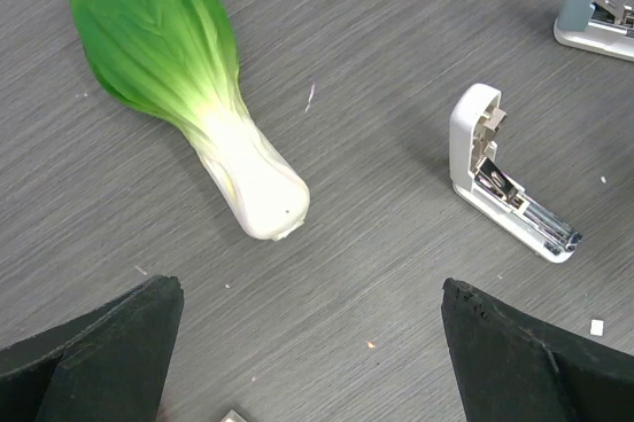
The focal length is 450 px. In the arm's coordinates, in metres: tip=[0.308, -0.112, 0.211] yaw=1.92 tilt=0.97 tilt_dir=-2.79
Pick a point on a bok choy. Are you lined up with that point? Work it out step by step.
Bok choy: at (152, 23)
Where the gripper would land if lowered straight down: (313, 281)
Offset right in the picture ≈ -0.102 m
Offset up in the picture ≈ 0.166 m
Picture right, in the arm's axes = (cos(yaw), sin(yaw)) = (cos(1.92), sin(1.92)) = (-0.342, 0.940)
Picture up, in the arm's axes = (-sin(yaw), cos(yaw)) = (-0.940, -0.342)
Move = offset right × picture right + offset up × picture up = -0.102 × (-0.342, 0.940) + 0.166 × (-0.940, -0.342) = (-0.121, -0.153) m
Target = tip + move = (0.308, -0.112) + (-0.121, -0.153) = (0.187, -0.265) m
Length of the move = √((-0.121)² + (-0.153)²) = 0.195 m
Lined up (within 0.02 m)? 0.195 ≥ 0.02, so no
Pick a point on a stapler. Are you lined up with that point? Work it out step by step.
Stapler: at (481, 184)
Where the gripper would land if lowered straight down: (313, 281)
Offset right in the picture ≈ 0.120 m
Offset up in the picture ≈ 0.068 m
Picture right, in the arm's axes = (cos(yaw), sin(yaw)) = (cos(1.92), sin(1.92)) = (-0.342, 0.940)
Picture up, in the arm's axes = (-sin(yaw), cos(yaw)) = (-0.940, -0.342)
Move = offset right × picture right + offset up × picture up = 0.120 × (-0.342, 0.940) + 0.068 × (-0.940, -0.342) = (-0.105, 0.090) m
Target = tip + move = (0.308, -0.112) + (-0.105, 0.090) = (0.203, -0.022) m
Length of the move = √((-0.105)² + 0.090²) = 0.138 m
Lined up (within 0.02 m)? 0.138 ≥ 0.02, so no
